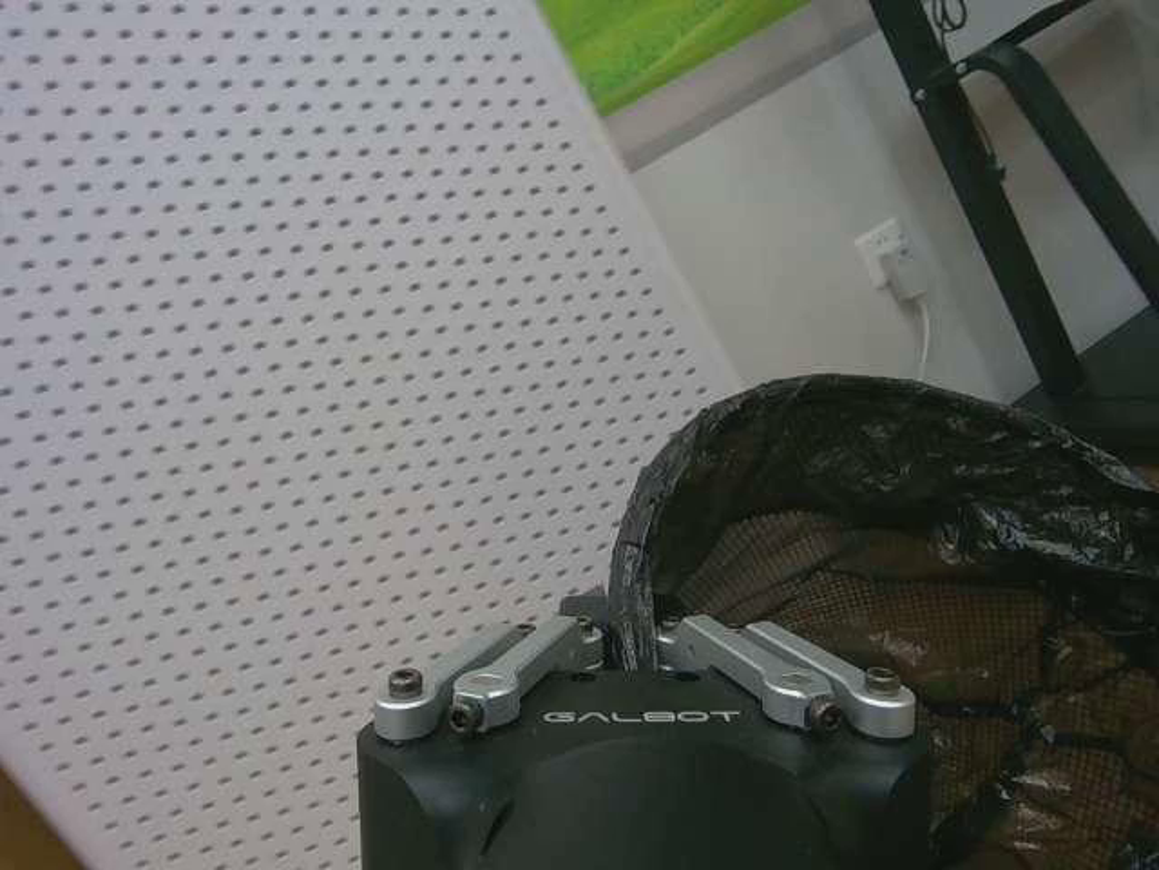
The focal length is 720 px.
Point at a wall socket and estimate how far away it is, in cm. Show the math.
Pixel: (882, 240)
Endpoints: (865, 264), (908, 242)
Span in pixels = sqrt((908 - 865)**2 + (264 - 242)**2) = 48 px
True span ~ 7.1 cm
Distance = focal length * true span / span in pixels = 720 * 7.1 / 48 = 106.5 cm
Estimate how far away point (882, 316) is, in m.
1.110
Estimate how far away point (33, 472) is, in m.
0.419
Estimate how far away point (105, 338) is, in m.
0.422
